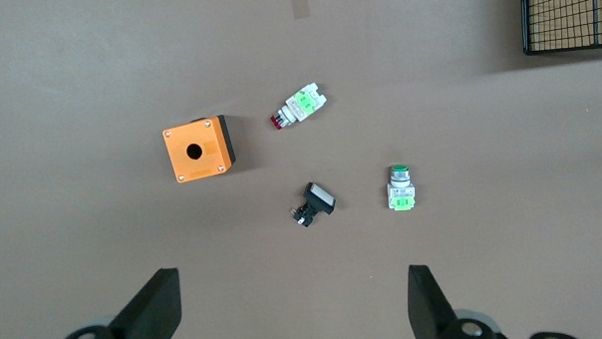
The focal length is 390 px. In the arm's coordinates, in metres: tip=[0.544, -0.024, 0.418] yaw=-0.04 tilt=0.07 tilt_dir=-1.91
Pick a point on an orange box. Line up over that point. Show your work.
Orange box: at (199, 144)
Spot straight below the gripper: (320, 124)
Offset right in the picture ≈ -0.164 m
Offset up in the picture ≈ -0.014 m
Picture right, in the arm's axes = (cos(yaw), sin(yaw)) = (cos(-0.04), sin(-0.04)) = (0.999, -0.040)
Picture up, in the arm's axes = (-sin(yaw), cos(yaw)) = (0.040, 0.999)
Move = offset right × picture right + offset up × picture up = -0.164 × (0.999, -0.040) + (-0.014) × (0.040, 0.999) = (-0.164, -0.007) m
Goal = tip + move = (0.544, -0.024) + (-0.164, -0.007) = (0.380, -0.031) m
Length of the move = √((-0.164)² + (-0.007)²) = 0.164 m
Lined up before moving (within 0.02 m)? 0.164 ≥ 0.02, so no
